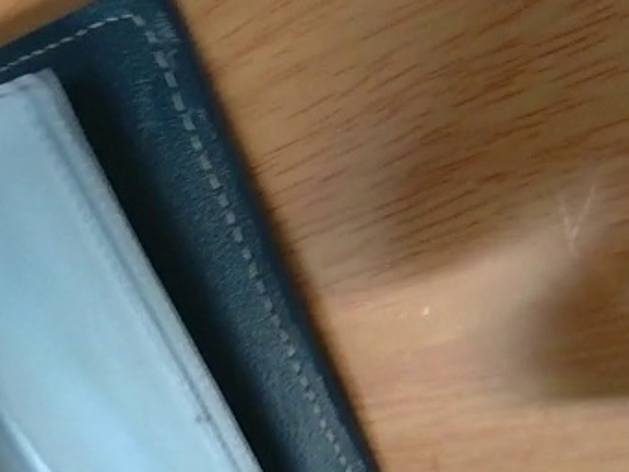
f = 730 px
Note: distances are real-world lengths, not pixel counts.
straight-line distance the spot at pixel (98, 69) to the spot at pixel (215, 363) ... 5 cm
range to the spot at pixel (113, 8) ... 10 cm
Euclidean the spot at pixel (554, 245)–the spot at pixel (54, 434) ... 11 cm
distance the spot at pixel (52, 137) to the spot at pixel (113, 8) ... 2 cm
the spot at pixel (98, 69) depth estimate ... 11 cm
depth order the spot at pixel (215, 363) vs the spot at pixel (54, 434) - farther ... the spot at pixel (54, 434)
